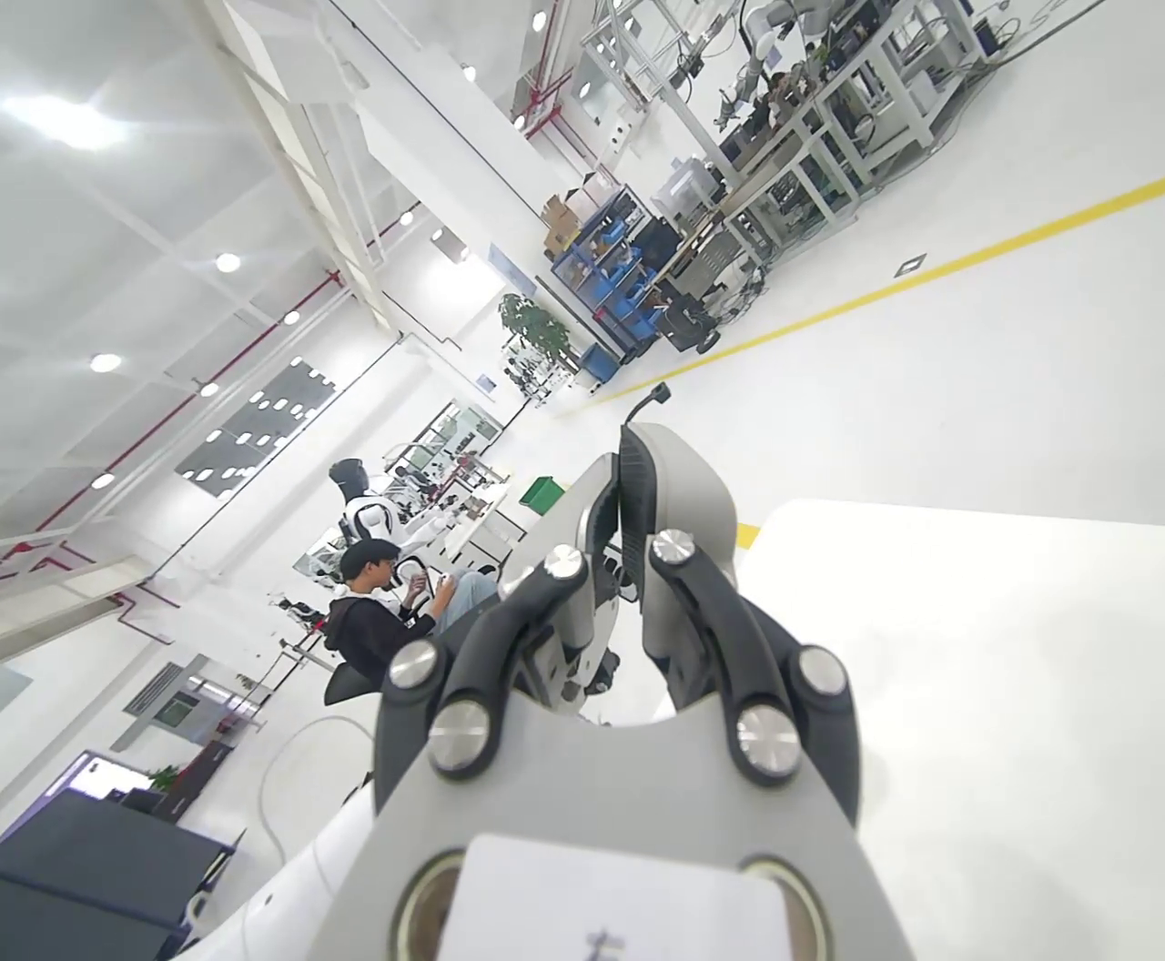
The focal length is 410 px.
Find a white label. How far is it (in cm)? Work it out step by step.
Location: (528, 899)
Endpoints: (454, 898), (782, 898)
Span in pixels = 782 − 454 = 328 px
Real span ≈ 3.6 cm
Distance from the camera = focal length × real span ÷ span in pixels = 410 × 3.6 ÷ 328 = 4.5 cm
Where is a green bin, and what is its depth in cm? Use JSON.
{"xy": [543, 491], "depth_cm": 263.4}
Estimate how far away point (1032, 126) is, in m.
2.043
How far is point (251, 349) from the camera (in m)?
5.729
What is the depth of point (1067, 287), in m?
1.283
